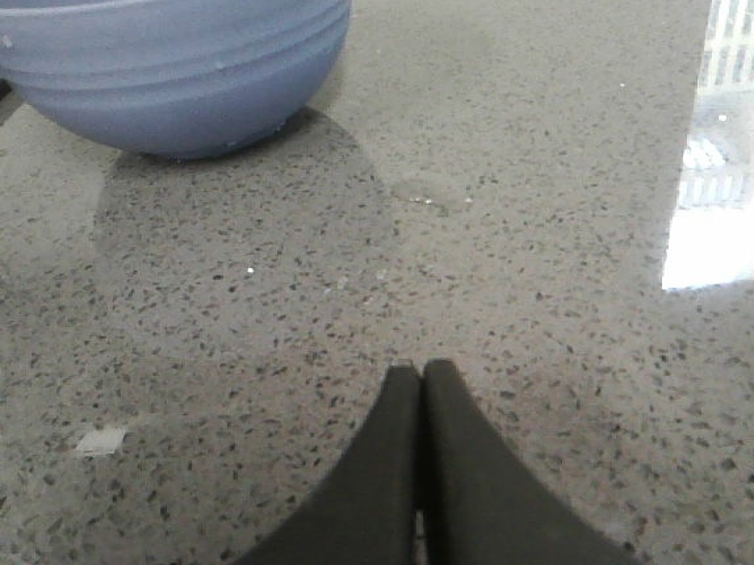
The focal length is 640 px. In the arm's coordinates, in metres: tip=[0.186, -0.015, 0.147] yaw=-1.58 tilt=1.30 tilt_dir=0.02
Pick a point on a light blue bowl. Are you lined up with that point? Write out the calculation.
Light blue bowl: at (162, 45)
Where the gripper would land if it went straight down: (446, 503)
Offset right in the picture ≈ -0.075 m
Offset up in the picture ≈ 0.121 m
Picture right, in the arm's axes = (cos(yaw), sin(yaw)) = (cos(-1.58), sin(-1.58)) = (-0.009, -1.000)
Picture up, in the arm's axes = (-sin(yaw), cos(yaw)) = (1.000, -0.009)
Move = offset right × picture right + offset up × picture up = -0.075 × (-0.009, -1.000) + 0.121 × (1.000, -0.009) = (0.122, 0.074) m
Goal = tip + move = (0.186, -0.015) + (0.122, 0.074) = (0.308, 0.059) m
Length of the move = √(0.122² + 0.074²) = 0.143 m
Lined up (within 0.02 m)? 0.143 ≥ 0.02, so no
